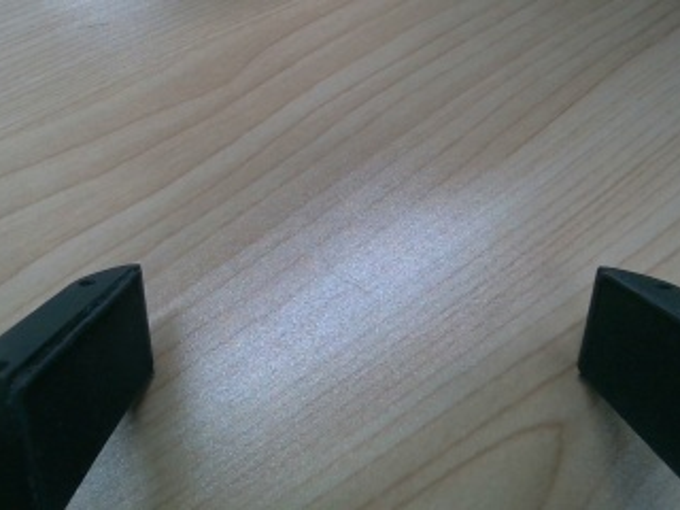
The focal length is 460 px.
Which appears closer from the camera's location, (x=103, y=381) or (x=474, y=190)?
(x=103, y=381)

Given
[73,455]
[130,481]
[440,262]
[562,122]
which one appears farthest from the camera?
[562,122]

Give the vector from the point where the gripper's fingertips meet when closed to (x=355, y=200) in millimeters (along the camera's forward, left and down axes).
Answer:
(4, 3, -20)

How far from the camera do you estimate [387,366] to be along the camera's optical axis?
3.87 inches

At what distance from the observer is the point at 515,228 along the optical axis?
115 millimetres

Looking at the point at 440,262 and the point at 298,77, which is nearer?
the point at 440,262

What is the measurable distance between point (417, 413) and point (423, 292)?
0.027 meters

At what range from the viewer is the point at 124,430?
0.295 ft

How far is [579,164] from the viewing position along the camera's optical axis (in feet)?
0.410

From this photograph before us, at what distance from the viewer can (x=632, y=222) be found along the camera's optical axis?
117 millimetres

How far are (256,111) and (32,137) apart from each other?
0.062 m

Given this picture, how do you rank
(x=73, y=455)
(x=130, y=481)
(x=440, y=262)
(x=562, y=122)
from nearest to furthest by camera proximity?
1. (x=73, y=455)
2. (x=130, y=481)
3. (x=440, y=262)
4. (x=562, y=122)

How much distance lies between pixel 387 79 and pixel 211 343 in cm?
9.1

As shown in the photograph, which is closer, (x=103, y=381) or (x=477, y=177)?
(x=103, y=381)

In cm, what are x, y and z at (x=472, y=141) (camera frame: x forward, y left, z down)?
(12.7, -3.6, -3.1)

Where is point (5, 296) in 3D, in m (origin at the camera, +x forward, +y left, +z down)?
(0.101, 0.077, 0.009)

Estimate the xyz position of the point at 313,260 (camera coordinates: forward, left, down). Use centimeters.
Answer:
(10.9, 0.6, 0.1)

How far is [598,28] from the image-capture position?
0.493ft

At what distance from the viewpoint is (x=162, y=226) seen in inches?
4.39

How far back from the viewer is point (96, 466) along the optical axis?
8.7cm

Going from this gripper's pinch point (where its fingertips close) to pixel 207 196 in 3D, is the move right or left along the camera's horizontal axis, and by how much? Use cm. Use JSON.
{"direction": "left", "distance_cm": 4.0}

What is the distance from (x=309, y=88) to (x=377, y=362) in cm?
8.2

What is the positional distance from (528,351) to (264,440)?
0.059 meters

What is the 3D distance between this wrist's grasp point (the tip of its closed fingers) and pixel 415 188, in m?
0.028

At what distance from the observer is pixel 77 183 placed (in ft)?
0.381

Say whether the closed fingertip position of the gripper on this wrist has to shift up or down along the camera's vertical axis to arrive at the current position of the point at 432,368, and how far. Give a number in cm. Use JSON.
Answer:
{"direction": "down", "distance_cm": 1.8}
